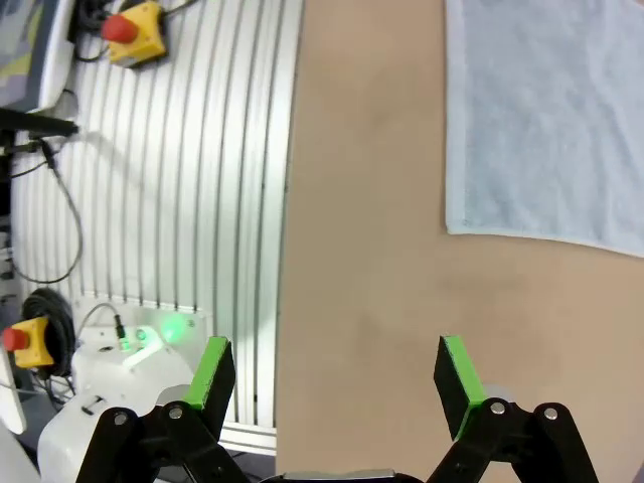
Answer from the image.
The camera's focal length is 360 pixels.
point-to-point distance the spot at (539,29)–the spot at (618,322) (centimetres): 33.5
less depth (the spot at (208,333) vs the spot at (539,29)): spot at (539,29)
the spot at (83,222) z-depth (centimetres): 48.3
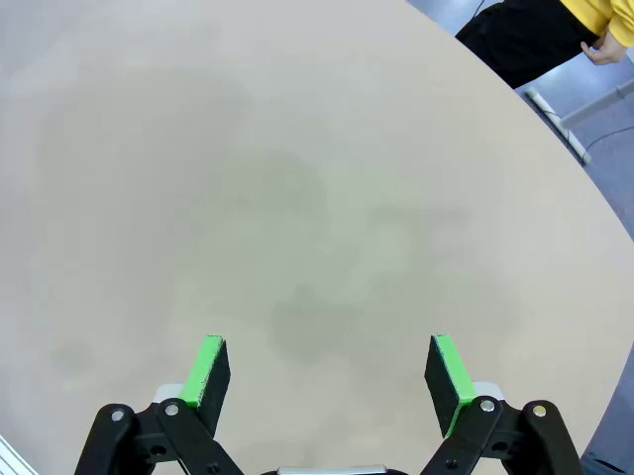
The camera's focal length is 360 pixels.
point-to-point distance the spot at (360,196)–the spot at (364,84) (centimetres): 10.5
the spot at (248,445) z-depth (centimetres): 23.8
